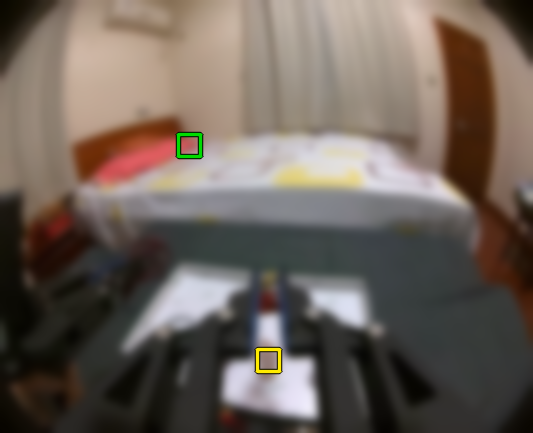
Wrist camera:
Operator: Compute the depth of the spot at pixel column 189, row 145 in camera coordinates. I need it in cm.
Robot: Depth: 152.4 centimeters.
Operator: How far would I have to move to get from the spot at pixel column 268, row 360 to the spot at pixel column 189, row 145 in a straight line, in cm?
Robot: 168.4 centimeters or so.
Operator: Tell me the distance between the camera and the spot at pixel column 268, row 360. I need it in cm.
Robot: The camera is 21.6 centimeters from the spot at pixel column 268, row 360.
